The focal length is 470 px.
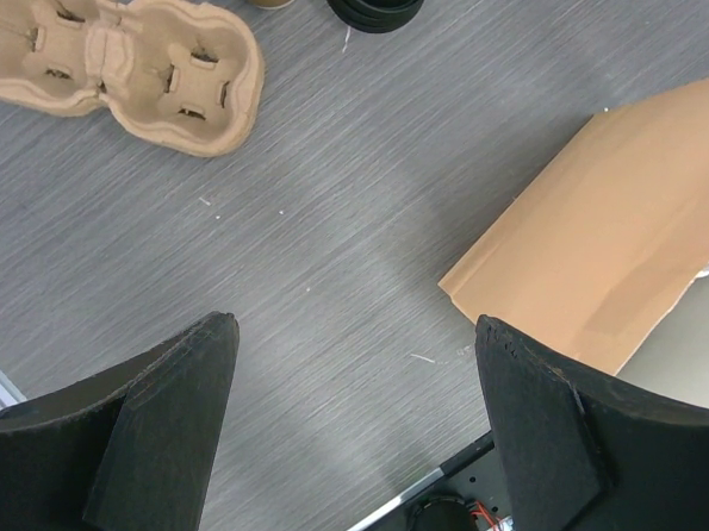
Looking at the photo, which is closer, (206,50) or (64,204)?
(206,50)

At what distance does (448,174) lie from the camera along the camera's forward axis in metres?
0.42

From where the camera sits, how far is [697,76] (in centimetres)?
41.1

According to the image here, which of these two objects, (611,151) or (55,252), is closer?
(611,151)

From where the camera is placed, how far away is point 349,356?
43.6cm

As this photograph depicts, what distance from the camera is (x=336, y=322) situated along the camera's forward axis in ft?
1.42

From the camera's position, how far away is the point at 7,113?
0.40 metres

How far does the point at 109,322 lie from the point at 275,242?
16.7cm

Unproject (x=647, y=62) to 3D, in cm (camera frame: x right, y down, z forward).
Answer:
(26.3, -18.2, 40.8)

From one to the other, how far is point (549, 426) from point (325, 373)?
360 millimetres

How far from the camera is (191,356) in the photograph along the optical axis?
0.358 feet

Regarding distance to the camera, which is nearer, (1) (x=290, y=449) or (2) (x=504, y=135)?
(2) (x=504, y=135)

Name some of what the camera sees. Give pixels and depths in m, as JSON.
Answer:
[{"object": "cardboard cup carrier", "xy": [126, 60], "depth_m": 0.337}]

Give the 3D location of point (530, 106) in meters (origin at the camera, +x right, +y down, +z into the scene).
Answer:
(0.157, -0.142, 0.410)

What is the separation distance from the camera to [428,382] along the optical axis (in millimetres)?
443

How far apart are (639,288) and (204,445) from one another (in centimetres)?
17.3

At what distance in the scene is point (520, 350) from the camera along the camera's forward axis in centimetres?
10.8

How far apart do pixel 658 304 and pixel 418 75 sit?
0.981 ft
